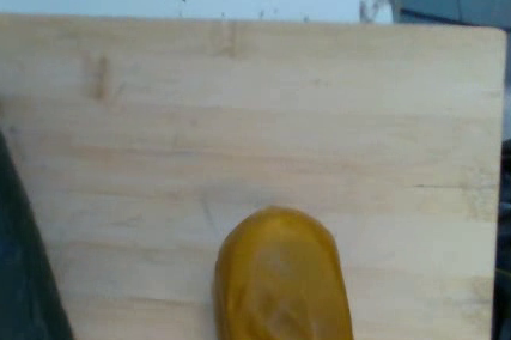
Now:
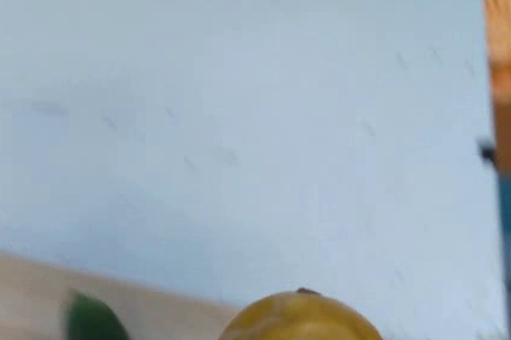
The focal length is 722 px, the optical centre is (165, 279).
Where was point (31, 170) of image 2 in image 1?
out of view
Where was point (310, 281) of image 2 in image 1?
out of view
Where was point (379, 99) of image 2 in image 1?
out of view
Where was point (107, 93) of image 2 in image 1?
out of view
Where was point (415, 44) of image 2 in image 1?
out of view
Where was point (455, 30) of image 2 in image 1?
out of view
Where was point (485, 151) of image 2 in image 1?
out of view
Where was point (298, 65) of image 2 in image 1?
out of view
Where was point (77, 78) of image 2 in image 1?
out of view
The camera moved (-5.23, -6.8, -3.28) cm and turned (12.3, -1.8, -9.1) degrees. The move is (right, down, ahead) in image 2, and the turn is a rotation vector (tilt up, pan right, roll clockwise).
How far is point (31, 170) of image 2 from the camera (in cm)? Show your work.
Same point in image 1: out of view, so can't triangulate
Estimated depth: about 49.8 cm
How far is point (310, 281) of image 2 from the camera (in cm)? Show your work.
Same point in image 1: out of view, so can't triangulate
Estimated depth: about 43.3 cm
